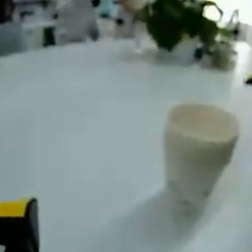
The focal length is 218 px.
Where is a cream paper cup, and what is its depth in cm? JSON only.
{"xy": [199, 156], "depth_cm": 18.1}
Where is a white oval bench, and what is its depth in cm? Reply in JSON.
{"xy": [42, 133], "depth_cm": 35.5}
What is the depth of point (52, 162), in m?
0.292
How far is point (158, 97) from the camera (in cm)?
54.4
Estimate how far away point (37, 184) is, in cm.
24.9
